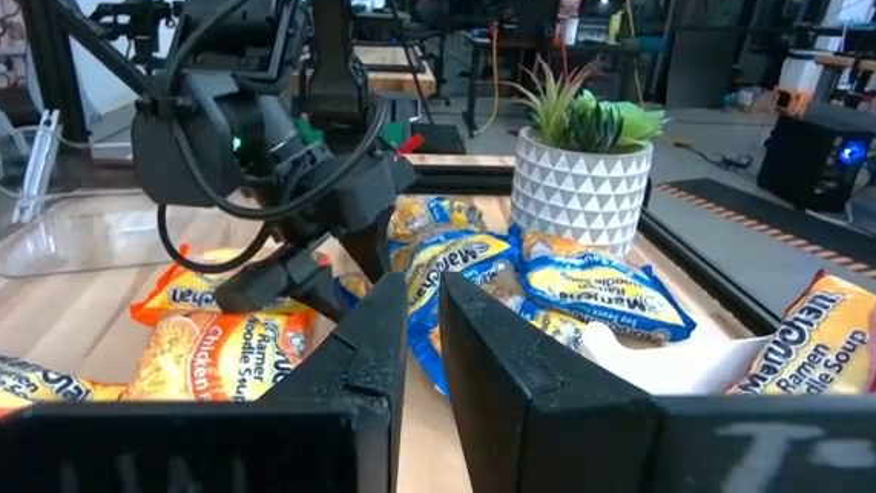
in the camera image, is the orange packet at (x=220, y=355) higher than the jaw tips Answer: Nope.
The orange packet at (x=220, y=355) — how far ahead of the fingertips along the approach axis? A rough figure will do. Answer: 17cm.
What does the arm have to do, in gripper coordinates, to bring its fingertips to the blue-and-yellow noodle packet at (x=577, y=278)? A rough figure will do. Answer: 16cm to the right, 15cm down, 29cm forward.
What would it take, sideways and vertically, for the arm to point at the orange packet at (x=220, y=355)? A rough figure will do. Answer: 11cm to the left, 14cm down.
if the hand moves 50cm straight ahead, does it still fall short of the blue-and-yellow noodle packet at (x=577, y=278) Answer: Nope.
